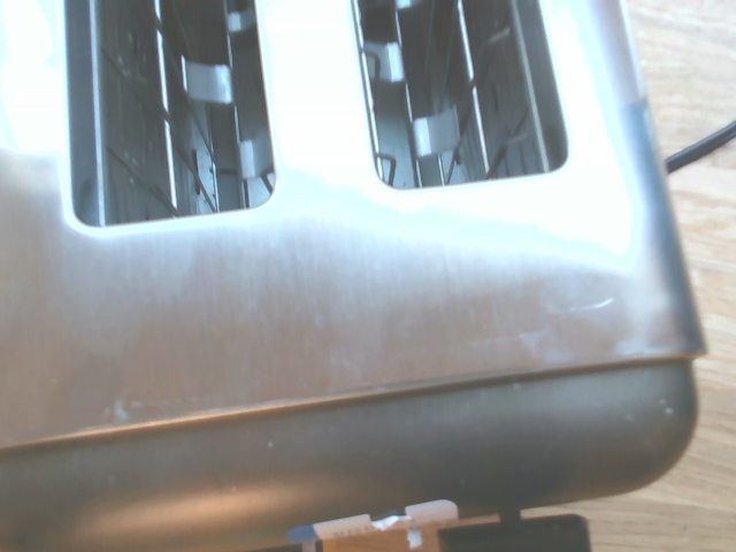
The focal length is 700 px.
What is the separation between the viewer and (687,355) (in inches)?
4.99

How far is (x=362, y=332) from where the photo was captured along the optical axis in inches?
4.78

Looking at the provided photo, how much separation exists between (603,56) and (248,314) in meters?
0.085

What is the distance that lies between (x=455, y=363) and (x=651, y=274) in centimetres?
4.0

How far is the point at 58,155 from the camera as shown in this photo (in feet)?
0.420

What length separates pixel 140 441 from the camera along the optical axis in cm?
12.1

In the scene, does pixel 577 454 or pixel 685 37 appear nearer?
pixel 577 454

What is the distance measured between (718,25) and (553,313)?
0.283m

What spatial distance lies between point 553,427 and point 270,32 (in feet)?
0.295

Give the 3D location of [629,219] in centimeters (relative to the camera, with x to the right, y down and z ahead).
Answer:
(4.8, -0.9, 12.9)

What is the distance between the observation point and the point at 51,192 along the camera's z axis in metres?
0.126

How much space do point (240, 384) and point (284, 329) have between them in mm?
12

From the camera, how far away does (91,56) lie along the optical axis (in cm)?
14.3

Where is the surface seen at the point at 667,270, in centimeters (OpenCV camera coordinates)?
(5.4, 0.0, 12.8)

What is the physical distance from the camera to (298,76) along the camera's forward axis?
0.132 meters

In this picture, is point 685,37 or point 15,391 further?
point 685,37

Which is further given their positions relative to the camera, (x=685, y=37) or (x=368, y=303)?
(x=685, y=37)

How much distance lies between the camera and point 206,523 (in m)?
0.125

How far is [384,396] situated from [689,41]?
0.957 ft

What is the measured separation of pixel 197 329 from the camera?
12.1 cm

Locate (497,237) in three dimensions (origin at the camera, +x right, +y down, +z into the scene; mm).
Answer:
(23, -6, 125)
